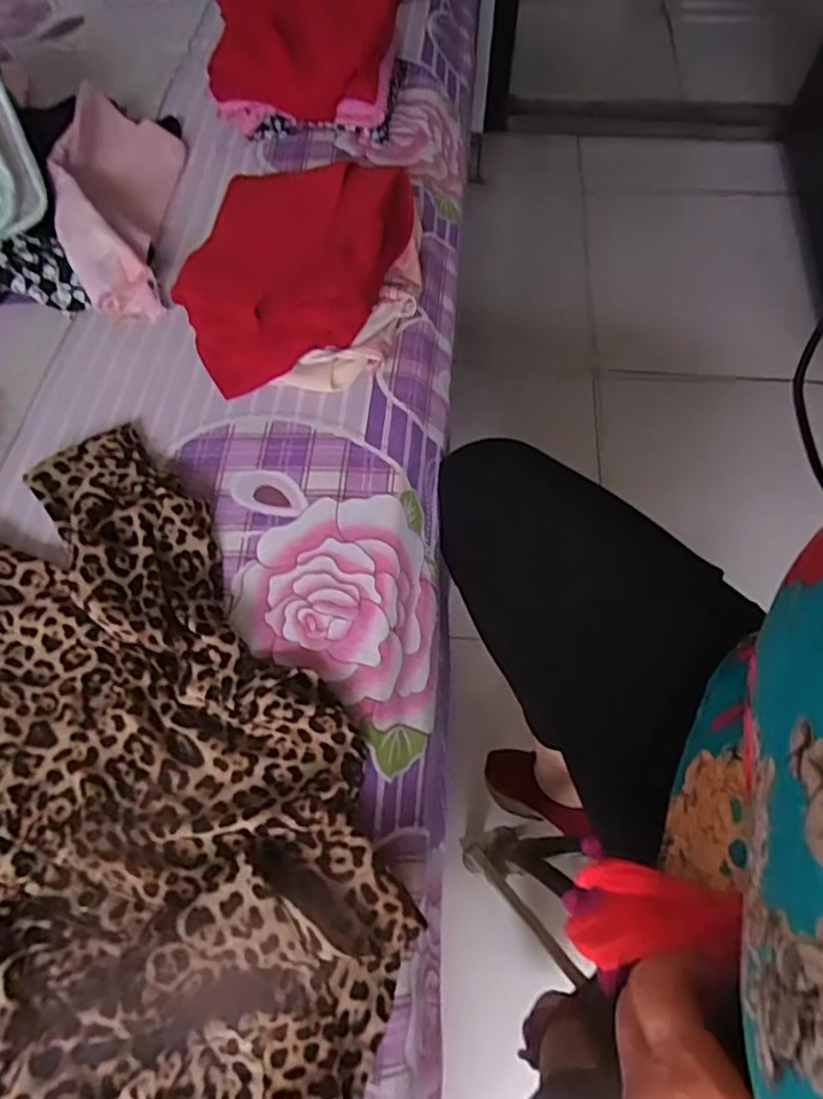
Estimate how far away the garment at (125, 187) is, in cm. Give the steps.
Edges: (124, 114), (95, 309)
Actual size: about 20.2 cm
Size in pixels = sqrt((124 - 95)^2 + (309 - 114)^2) = 197 px
Focal length: about 640 px
Depth = focal length * actual size / size in pixels = 640 * 20.2 / 197 = 65.6 cm
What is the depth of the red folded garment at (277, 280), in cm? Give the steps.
Edges: (175, 281), (386, 280)
Actual size: about 19.7 cm
Size in pixels = sqrt((386 - 175)^2 + (281 - 280)^2) = 211 px
Depth = focal length * actual size / size in pixels = 640 * 19.7 / 211 = 59.8 cm
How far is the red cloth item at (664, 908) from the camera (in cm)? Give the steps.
Edges: (568, 913), (741, 920)
Actual size: about 8.7 cm
Size in pixels = sqrt((741 - 568)^2 + (920 - 913)^2) = 173 px
Depth = focal length * actual size / size in pixels = 640 * 8.7 / 173 = 32.2 cm
